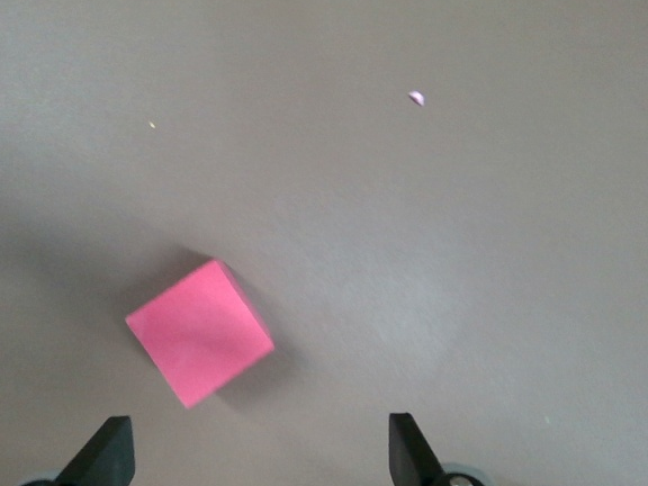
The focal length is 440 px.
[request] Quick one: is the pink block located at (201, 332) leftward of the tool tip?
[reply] yes
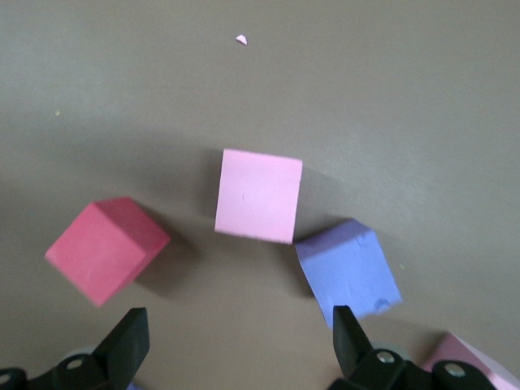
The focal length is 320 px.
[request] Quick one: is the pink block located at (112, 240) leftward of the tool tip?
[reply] yes
